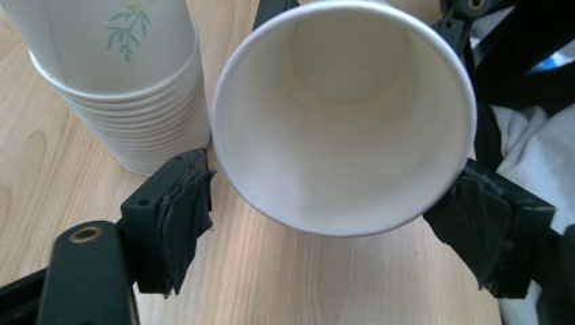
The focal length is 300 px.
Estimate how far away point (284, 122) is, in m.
0.112
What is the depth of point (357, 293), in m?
0.200
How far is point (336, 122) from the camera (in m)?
0.129
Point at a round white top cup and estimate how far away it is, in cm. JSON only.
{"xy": [343, 117], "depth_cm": 13.1}
